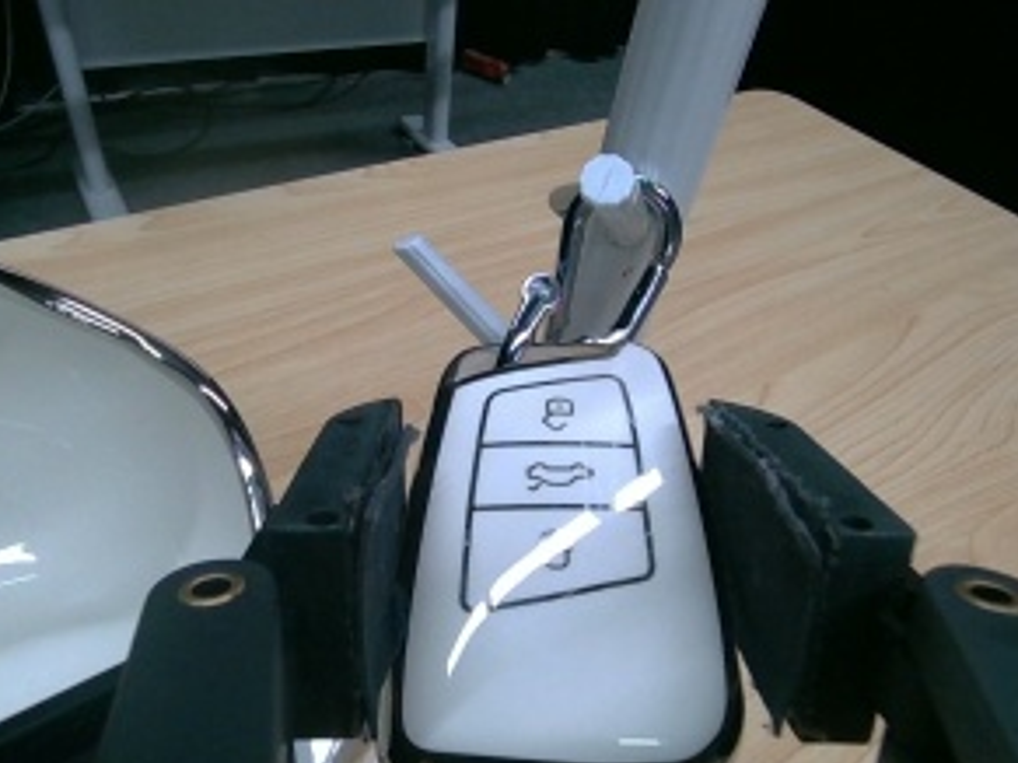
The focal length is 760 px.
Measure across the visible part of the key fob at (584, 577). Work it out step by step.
Physical size ≈ 3.6 cm
Edge pixels: (404, 577), (711, 577)
Apparent size = 711 - 404 = 307 px
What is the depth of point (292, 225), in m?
0.375
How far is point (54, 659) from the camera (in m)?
0.192
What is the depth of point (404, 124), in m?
1.821
